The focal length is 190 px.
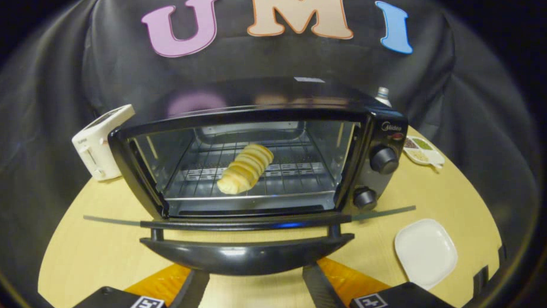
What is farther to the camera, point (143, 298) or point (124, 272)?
point (124, 272)

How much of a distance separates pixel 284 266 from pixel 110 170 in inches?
19.20

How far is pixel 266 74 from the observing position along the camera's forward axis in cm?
63.0

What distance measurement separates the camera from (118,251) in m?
0.212

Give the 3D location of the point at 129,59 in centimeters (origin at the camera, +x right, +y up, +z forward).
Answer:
(-54.6, 46.9, 52.0)

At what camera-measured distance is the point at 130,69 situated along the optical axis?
1.800 feet

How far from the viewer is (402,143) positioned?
0.639 feet

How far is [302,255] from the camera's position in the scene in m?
0.085

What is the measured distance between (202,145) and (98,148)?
0.263 m

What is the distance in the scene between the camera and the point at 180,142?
0.315m

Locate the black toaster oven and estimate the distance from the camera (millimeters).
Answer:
(263, 97), 213 millimeters

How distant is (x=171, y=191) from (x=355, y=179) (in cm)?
25.7

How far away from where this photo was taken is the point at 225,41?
53.9 centimetres

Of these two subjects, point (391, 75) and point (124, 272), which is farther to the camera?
point (391, 75)

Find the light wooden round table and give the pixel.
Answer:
(82, 245)

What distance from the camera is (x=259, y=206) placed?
10.71 inches

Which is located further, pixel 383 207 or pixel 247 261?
pixel 383 207

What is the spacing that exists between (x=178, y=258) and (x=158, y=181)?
18.3cm

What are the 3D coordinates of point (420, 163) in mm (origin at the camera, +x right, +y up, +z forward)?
(404, -8, 424)
